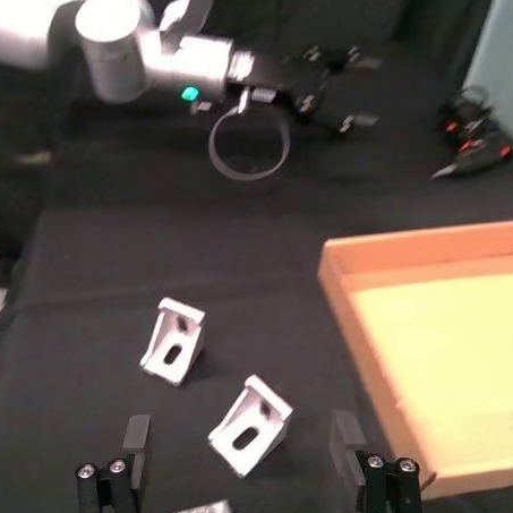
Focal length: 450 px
How much is the width of the bracket located at column 253, row 428?
A. 1.9 cm
B. 3.7 cm
C. 1.0 cm
=> B
Which is at less depth: the tan cardboard box or the bracket located at column 253, row 428?
A. the tan cardboard box
B. the bracket
=> B
